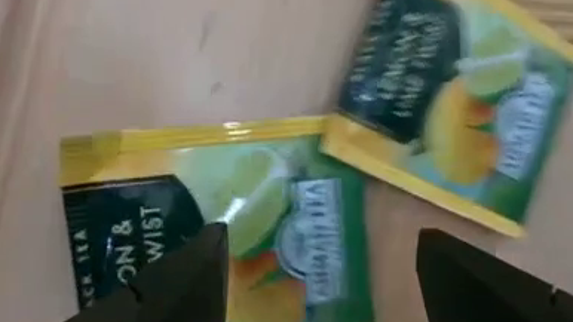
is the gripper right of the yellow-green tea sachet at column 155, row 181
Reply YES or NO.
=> YES.
